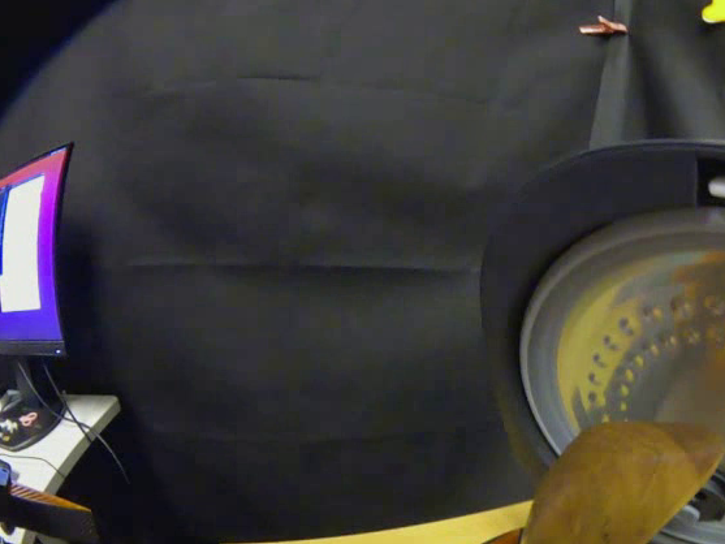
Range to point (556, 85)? 87.7 cm
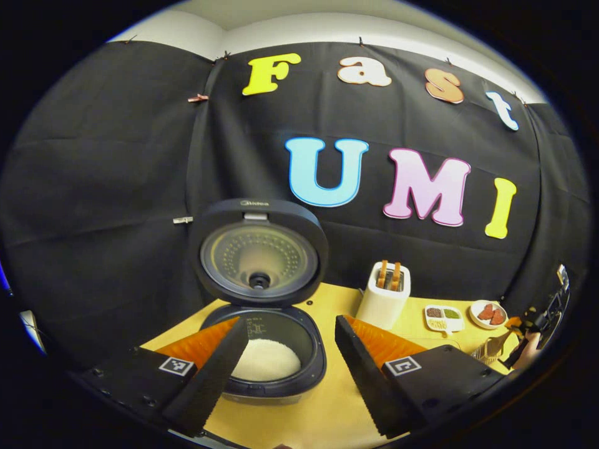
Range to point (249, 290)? 36.2 cm
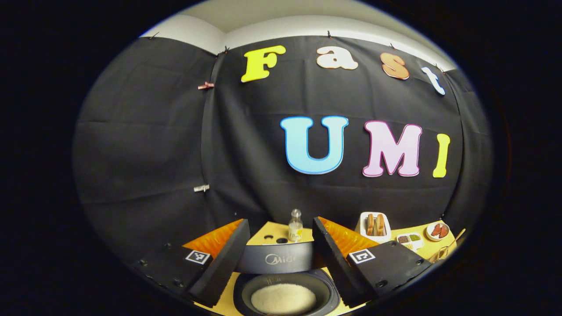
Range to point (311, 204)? 66.4 cm
